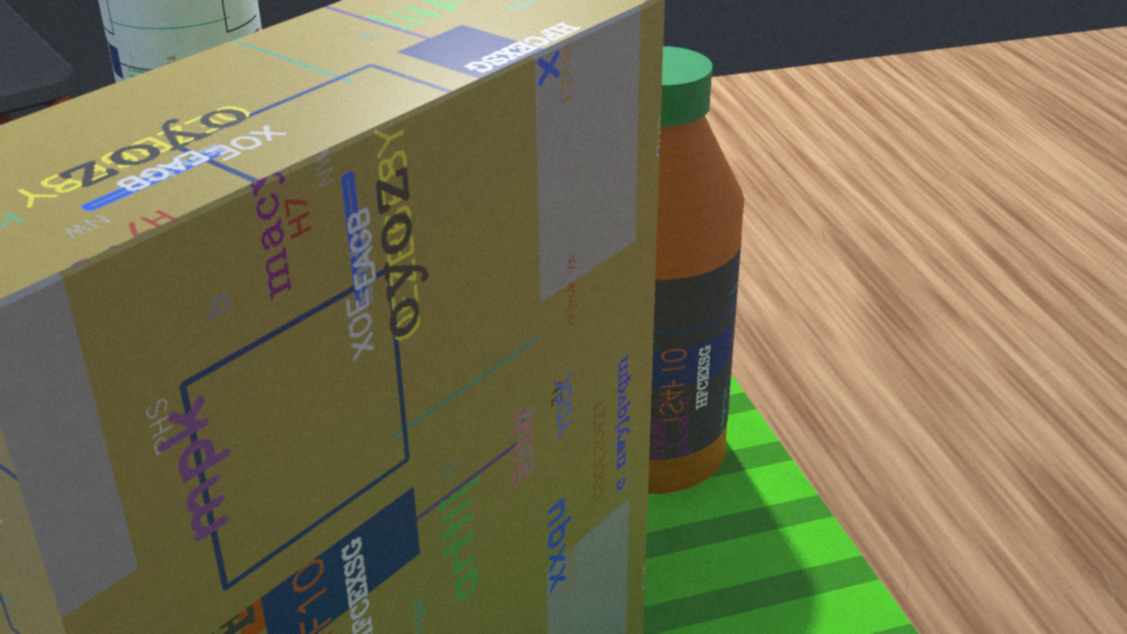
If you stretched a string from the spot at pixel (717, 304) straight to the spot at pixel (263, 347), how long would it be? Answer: 21.2 centimeters
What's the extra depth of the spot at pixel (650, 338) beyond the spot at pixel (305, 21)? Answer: 5.9 centimeters
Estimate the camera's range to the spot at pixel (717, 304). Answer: 40.6 centimeters
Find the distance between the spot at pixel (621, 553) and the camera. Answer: 35.4 centimeters
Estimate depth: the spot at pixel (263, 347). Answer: 21.9 centimeters
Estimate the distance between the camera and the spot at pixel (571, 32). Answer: 25.9 centimeters
